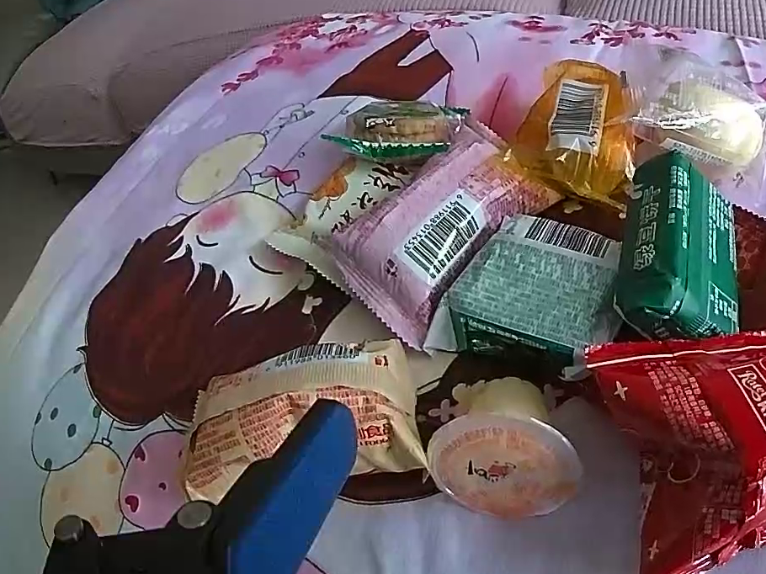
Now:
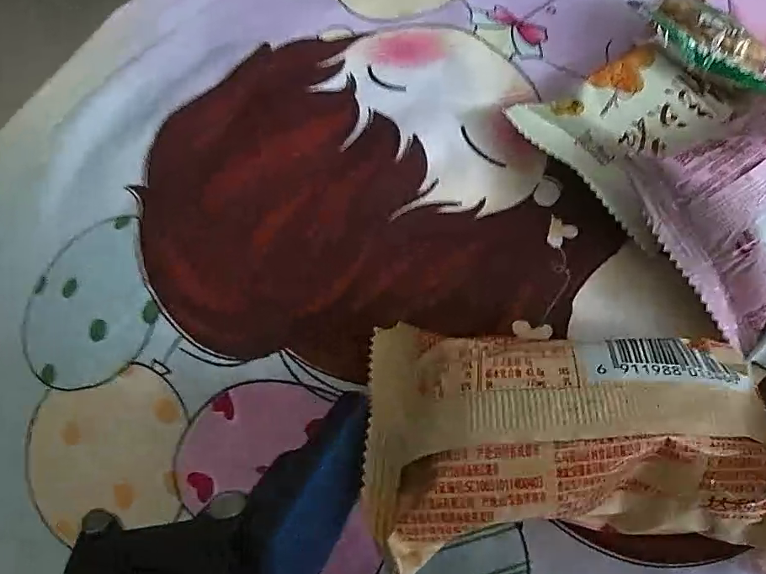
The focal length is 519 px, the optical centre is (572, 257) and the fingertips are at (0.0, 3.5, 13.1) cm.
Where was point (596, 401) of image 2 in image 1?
[261, 385]
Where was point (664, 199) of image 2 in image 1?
[345, 259]
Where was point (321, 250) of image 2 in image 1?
[180, 355]
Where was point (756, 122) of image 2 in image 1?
[409, 180]
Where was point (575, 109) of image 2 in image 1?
[303, 221]
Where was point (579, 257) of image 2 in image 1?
[323, 315]
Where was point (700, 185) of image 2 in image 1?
[354, 242]
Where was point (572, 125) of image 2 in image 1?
[305, 232]
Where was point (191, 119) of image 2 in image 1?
[105, 299]
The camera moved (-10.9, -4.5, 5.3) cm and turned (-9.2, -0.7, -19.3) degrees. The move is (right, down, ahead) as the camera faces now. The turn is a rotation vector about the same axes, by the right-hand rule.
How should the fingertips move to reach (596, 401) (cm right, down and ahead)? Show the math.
Match in image 1: (261, 385)
Lens distortion: too large to triangulate
Estimated depth ≈ 9.6 cm
Right of the camera = (x - centre x) × depth / focal length = (596 - 572) × 9.6 / 519 = 0.4 cm
Down from the camera = (y - centre y) × depth / focal length = (401 - 257) × 9.6 / 519 = 2.7 cm
From the fingertips = (right, down, depth) - fingertips = (0.4, 2.7, 9.6) - (0.0, 3.5, 13.1) = (0.4, -0.8, -3.5) cm
Between the fingers? maybe
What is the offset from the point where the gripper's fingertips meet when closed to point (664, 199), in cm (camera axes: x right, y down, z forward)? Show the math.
Match in image 1: (345, 259)
Lens distortion: too large to triangulate
Estimated depth ≈ 14.5 cm
Right of the camera = (x - centre x) × depth / focal length = (664 - 572) × 14.5 / 519 = 2.6 cm
Down from the camera = (y - centre y) × depth / focal length = (199 - 257) × 14.5 / 519 = -1.6 cm
From the fingertips = (right, down, depth) - fingertips = (2.6, -1.6, 14.5) - (0.0, 3.5, 13.1) = (2.6, -5.1, 1.4) cm
Between the fingers? no
